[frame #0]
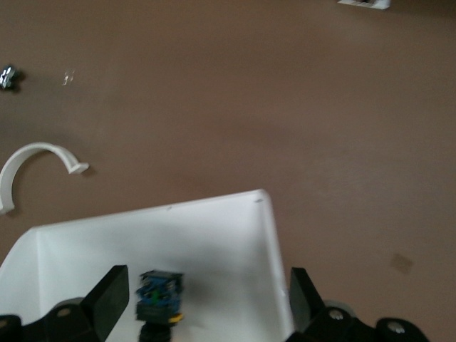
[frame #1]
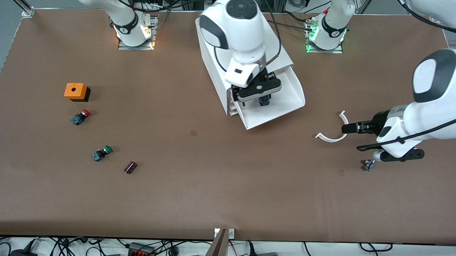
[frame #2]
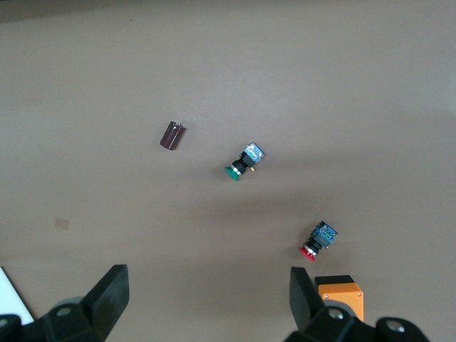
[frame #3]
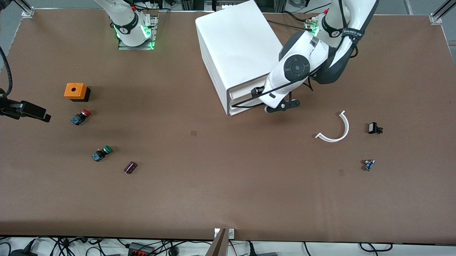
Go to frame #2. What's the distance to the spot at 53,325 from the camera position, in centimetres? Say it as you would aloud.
Ten centimetres.
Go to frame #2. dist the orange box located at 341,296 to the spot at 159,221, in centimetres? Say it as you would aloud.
Thirty-nine centimetres.
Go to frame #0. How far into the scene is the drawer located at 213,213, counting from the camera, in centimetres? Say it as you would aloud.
Twenty-eight centimetres.
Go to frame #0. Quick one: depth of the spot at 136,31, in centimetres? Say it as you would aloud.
Fifty-four centimetres.
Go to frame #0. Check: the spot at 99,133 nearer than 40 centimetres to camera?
No.
